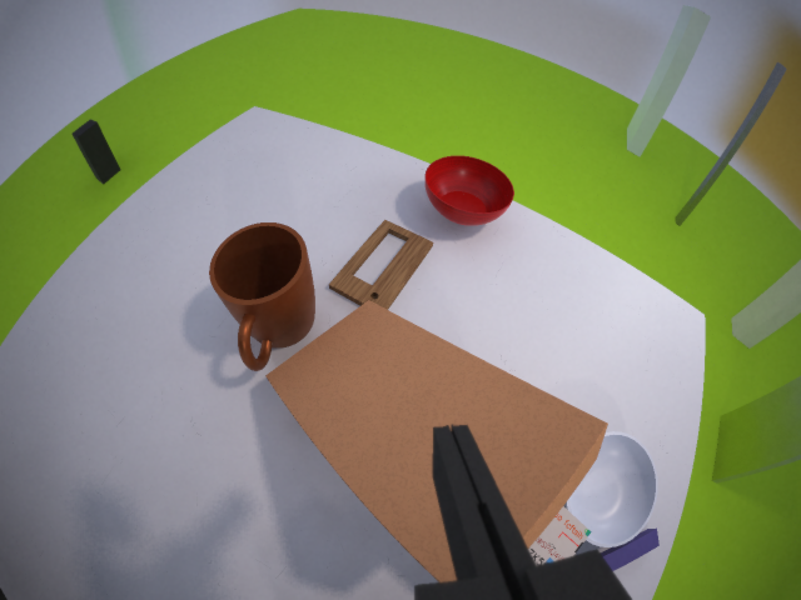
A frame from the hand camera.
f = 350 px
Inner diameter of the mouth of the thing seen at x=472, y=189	103 mm
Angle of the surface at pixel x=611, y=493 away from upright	90 degrees
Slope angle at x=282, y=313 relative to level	89 degrees
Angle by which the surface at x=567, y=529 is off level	0 degrees
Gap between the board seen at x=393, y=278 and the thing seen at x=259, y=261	21 mm
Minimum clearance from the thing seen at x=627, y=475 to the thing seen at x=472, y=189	245 mm
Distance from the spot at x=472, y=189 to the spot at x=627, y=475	378 mm
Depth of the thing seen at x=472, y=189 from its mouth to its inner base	41 mm
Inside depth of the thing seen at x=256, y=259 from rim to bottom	88 mm
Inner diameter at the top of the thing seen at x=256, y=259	72 mm
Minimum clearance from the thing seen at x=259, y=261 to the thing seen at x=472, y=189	157 mm
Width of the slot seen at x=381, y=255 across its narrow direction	26 mm
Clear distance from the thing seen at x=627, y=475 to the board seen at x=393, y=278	219 mm
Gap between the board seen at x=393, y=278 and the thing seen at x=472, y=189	32 mm
